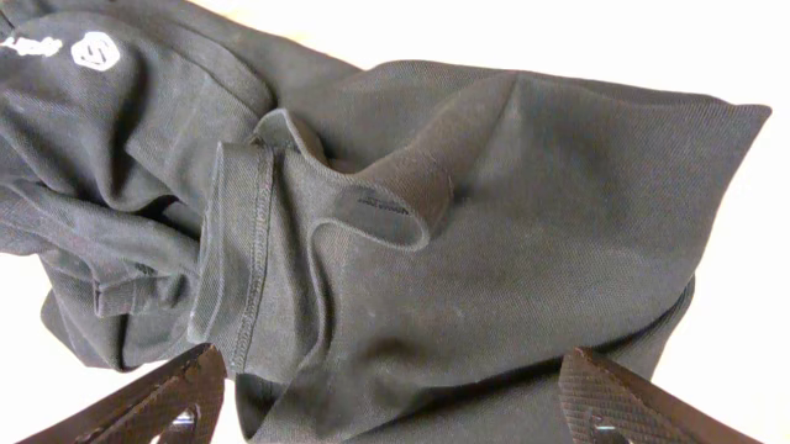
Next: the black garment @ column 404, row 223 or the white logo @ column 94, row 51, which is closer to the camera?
black garment
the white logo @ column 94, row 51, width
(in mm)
17
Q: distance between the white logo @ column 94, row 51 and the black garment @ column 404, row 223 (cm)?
16.2
